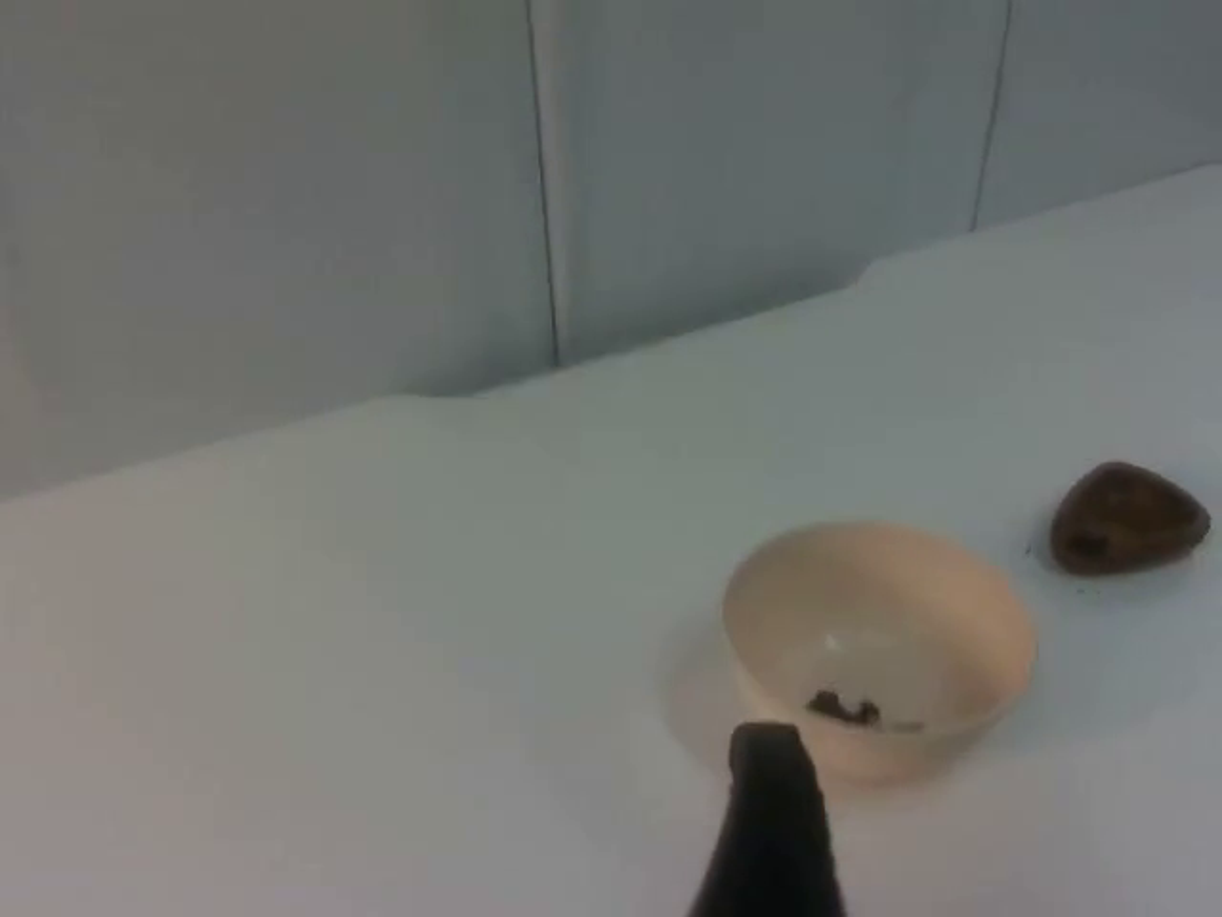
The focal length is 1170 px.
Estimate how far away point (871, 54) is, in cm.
86.2
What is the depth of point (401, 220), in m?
0.76
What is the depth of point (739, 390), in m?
0.84
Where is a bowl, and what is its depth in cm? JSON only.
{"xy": [881, 616], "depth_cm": 62.6}
